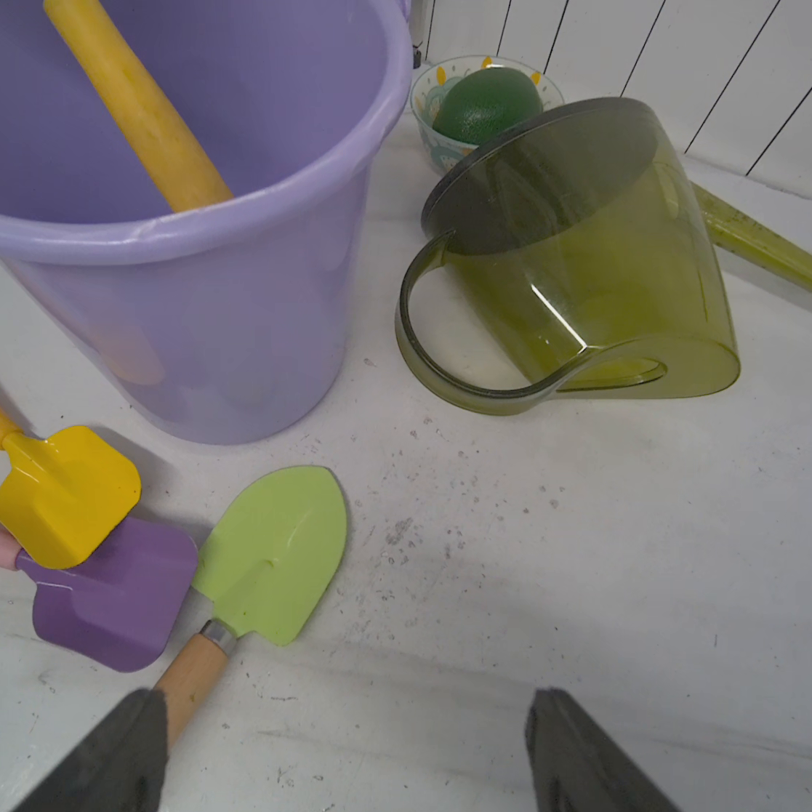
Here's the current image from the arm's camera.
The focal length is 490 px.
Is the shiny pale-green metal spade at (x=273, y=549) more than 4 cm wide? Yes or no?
Yes.

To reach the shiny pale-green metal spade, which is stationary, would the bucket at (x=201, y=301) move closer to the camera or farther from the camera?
Farther.

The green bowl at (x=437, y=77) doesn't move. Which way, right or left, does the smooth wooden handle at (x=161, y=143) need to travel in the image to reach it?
Right.

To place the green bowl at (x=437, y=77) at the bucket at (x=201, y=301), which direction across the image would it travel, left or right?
Left.

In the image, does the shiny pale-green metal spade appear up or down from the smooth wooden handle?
Down.

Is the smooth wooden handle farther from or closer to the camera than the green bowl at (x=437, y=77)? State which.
Closer.

